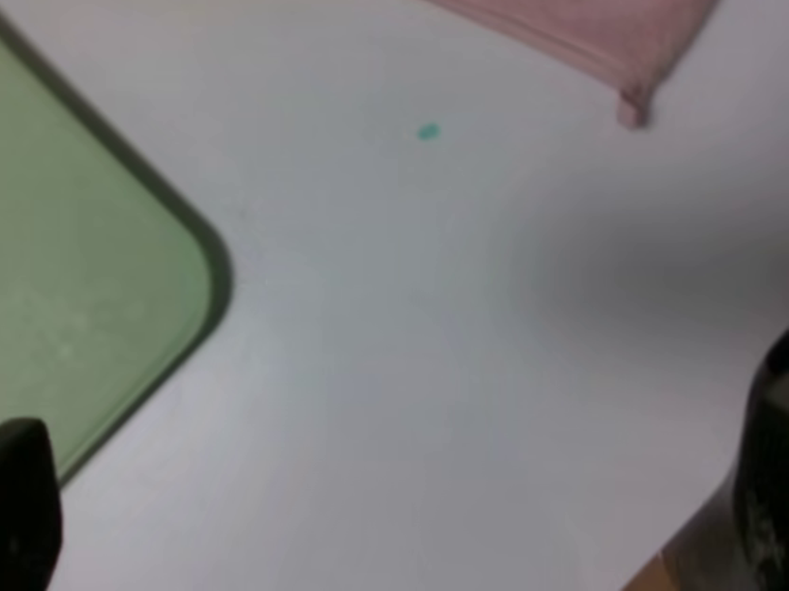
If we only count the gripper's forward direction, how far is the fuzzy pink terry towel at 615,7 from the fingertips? 236 millimetres
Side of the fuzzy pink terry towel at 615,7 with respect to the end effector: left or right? Right
